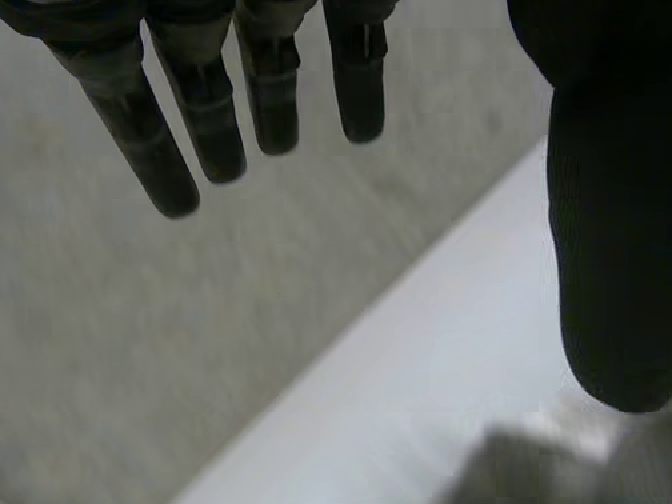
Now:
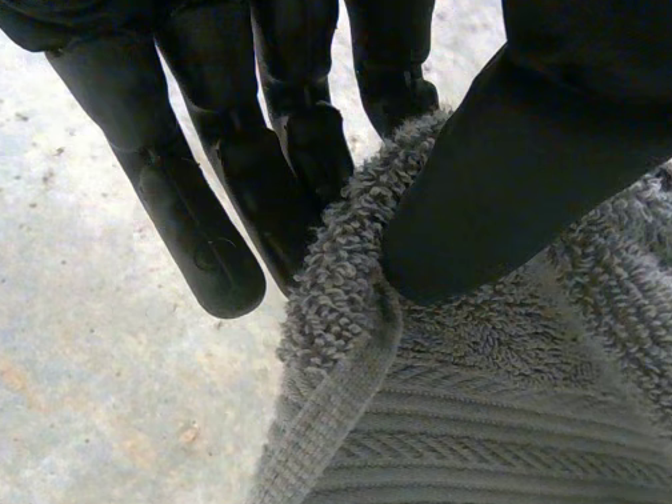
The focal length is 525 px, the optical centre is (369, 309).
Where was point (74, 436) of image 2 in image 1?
out of view
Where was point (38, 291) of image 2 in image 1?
out of view
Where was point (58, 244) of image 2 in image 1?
out of view
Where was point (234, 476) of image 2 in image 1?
[92, 184]
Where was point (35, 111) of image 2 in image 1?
out of view
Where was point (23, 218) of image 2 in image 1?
out of view
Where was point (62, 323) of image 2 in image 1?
out of view
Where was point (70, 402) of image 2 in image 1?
out of view
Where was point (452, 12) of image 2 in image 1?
out of view
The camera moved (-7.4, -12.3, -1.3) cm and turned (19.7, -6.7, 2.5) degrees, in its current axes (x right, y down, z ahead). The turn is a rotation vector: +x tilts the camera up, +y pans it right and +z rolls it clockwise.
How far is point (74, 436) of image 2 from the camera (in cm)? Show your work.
Same point in image 1: out of view, so can't triangulate
Depth by eye ~ 60.8 cm
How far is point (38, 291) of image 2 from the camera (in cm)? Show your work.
Same point in image 1: out of view, so can't triangulate
Depth by eye ~ 63.3 cm
